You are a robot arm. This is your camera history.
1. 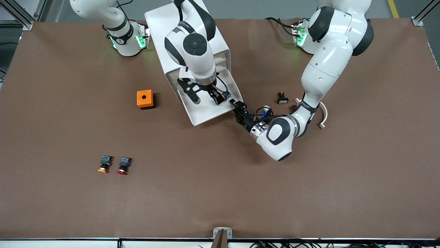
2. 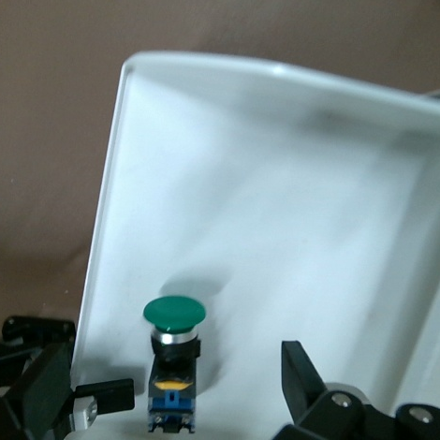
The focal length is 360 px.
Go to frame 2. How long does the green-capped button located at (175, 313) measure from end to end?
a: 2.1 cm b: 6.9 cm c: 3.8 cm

c

